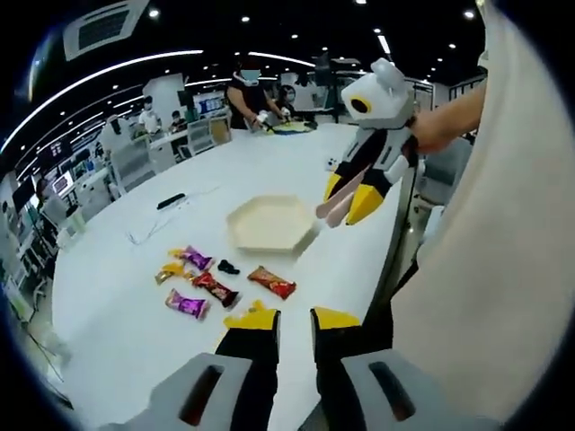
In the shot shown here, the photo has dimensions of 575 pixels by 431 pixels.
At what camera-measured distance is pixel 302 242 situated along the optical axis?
406 millimetres

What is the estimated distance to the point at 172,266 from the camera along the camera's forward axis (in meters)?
0.34

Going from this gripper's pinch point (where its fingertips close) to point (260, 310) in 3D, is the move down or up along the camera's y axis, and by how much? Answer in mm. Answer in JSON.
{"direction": "down", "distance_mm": 91}

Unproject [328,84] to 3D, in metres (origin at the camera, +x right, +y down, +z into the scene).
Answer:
(0.394, -1.442, 1.634)

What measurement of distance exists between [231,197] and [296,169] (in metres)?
0.29

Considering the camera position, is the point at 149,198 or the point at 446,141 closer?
the point at 446,141

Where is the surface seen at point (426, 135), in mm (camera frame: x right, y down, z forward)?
(171, -108, 179)

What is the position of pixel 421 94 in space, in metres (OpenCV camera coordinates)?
(3.733, -3.591, 3.594)

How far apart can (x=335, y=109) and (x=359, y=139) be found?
2.02 m

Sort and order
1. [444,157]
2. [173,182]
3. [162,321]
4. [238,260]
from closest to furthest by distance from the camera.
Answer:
[162,321]
[238,260]
[173,182]
[444,157]

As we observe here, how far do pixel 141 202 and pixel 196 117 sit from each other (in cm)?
352.8

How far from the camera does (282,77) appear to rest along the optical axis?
4.74 meters

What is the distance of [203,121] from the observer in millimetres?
2536

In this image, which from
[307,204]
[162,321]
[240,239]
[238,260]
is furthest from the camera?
[307,204]

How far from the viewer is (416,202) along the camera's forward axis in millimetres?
1702

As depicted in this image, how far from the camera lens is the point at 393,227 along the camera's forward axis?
1.394 feet

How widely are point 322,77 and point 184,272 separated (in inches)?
87.27

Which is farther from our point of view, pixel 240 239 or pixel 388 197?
pixel 388 197

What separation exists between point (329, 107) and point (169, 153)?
2313 millimetres

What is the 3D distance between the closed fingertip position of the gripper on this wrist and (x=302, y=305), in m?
0.19

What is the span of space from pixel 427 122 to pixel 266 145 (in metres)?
1.02

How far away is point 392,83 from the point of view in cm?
14.6

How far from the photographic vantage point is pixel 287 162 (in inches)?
31.77

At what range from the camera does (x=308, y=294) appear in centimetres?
30.5

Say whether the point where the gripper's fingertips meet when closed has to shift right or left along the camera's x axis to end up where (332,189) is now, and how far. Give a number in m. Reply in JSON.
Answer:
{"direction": "right", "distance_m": 0.055}

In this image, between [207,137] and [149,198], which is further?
[207,137]

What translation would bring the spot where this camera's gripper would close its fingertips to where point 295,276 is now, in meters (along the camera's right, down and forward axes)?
(0.009, 0.052, 0.213)
